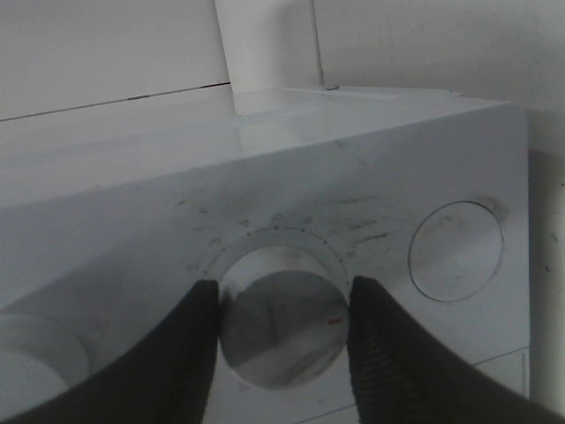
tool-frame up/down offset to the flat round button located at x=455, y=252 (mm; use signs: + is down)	-1
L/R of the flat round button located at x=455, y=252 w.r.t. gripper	right
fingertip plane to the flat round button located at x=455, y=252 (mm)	30
